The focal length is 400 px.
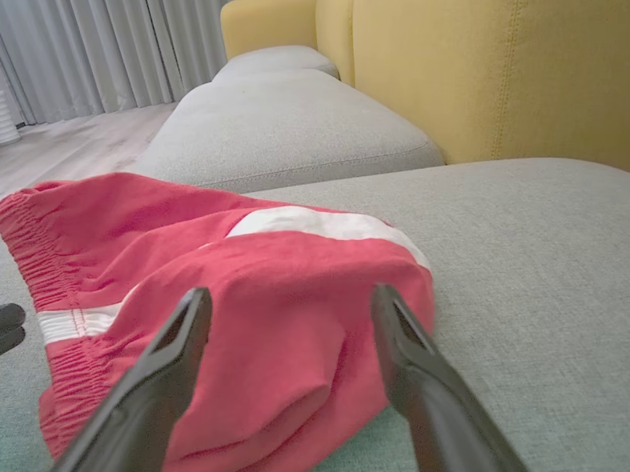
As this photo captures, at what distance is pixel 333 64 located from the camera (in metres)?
1.79

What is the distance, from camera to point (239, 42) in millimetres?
2664

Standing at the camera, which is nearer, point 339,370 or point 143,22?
point 339,370

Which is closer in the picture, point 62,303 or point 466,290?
point 62,303

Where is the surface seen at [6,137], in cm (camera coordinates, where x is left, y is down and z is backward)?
(227.1, -73.5, -275.8)

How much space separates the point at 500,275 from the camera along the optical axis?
0.860 ft

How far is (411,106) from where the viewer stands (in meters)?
0.88

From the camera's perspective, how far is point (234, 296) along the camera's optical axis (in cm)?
14.7

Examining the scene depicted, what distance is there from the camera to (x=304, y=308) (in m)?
0.16

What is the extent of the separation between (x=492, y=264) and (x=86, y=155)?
2.47 meters

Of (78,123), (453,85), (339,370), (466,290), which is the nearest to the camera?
(339,370)

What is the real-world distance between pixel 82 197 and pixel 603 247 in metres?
0.34

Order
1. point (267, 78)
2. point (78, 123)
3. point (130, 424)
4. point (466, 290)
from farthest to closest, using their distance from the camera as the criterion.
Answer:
point (78, 123), point (267, 78), point (466, 290), point (130, 424)

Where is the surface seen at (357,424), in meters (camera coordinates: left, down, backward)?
(-0.018, 0.079, -0.161)

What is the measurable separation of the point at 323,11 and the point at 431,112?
5.400ft

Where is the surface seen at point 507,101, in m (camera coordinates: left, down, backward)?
(-0.263, -0.184, -0.573)

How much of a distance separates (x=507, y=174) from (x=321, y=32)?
2134 millimetres

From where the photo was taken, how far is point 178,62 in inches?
132.44

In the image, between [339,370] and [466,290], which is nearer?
[339,370]

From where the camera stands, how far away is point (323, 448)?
156 mm

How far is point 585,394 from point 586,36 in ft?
1.67

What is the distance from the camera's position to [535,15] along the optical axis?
1.695ft

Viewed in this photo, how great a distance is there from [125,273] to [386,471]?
0.486ft
